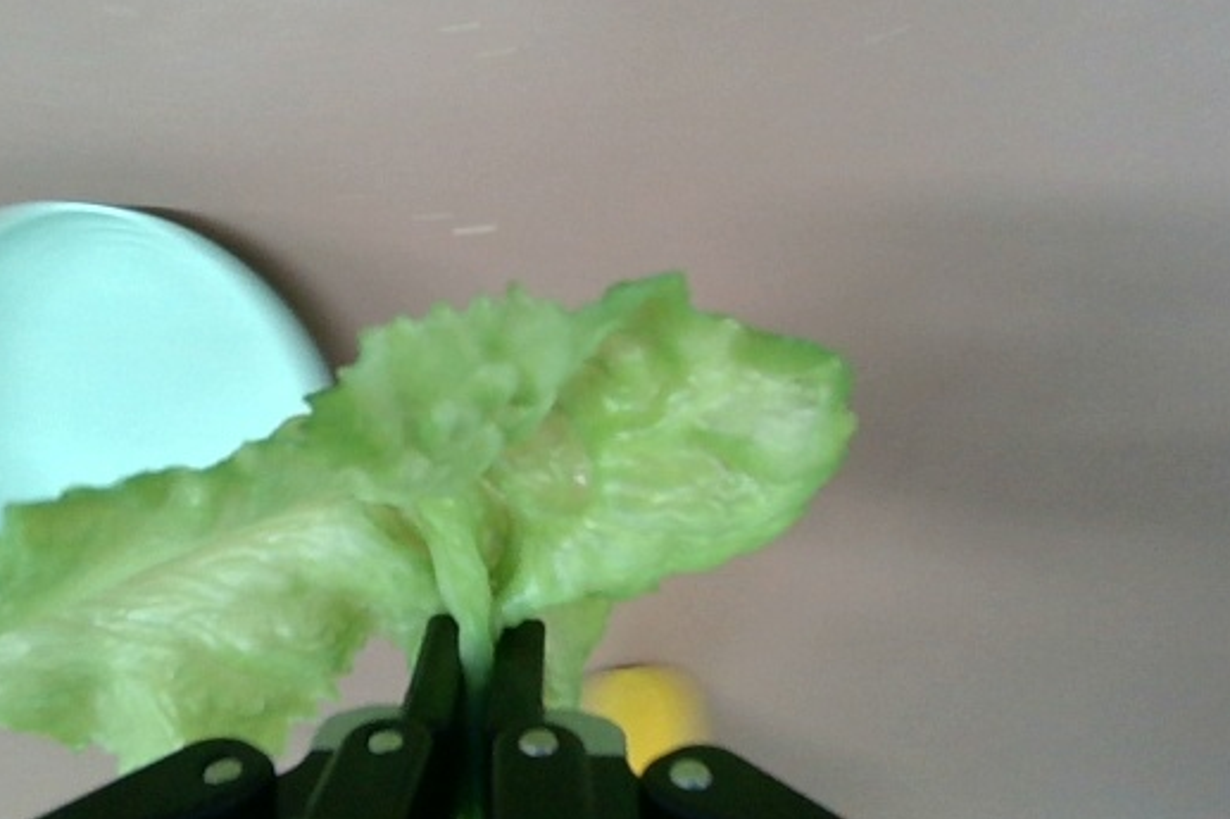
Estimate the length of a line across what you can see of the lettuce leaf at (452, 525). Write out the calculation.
Physical span: about 15.2 cm
Edges: (32, 731), (817, 348)
Span in the image = sqrt((817 - 32)^2 + (731 - 348)^2) = 873 px
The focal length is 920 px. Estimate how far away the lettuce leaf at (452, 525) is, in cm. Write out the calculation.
Depth = focal length * physical span / span in the image = 920 * 15.2 / 873 = 16.0 cm
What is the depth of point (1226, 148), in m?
0.32
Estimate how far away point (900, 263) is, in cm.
34.8
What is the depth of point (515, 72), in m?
0.35
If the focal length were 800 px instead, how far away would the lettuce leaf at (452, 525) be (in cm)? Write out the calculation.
Depth = focal length * physical span / span in the image = 800 * 15.2 / 873 = 13.9 cm
